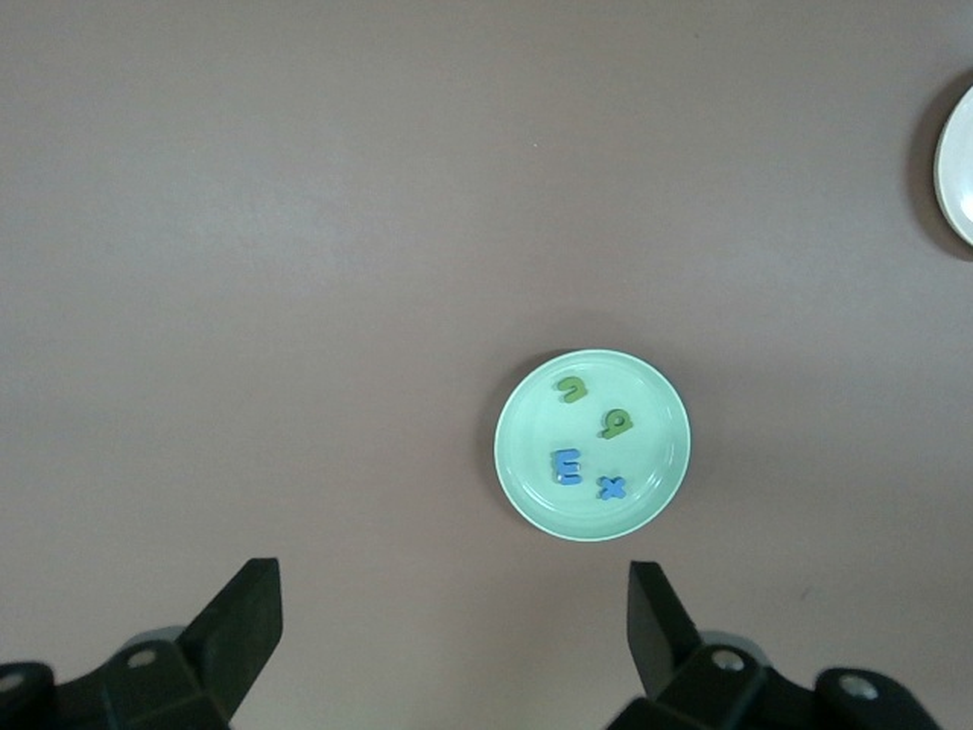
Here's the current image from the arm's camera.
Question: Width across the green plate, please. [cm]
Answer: 19.9cm

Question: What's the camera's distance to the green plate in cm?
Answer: 61.1cm

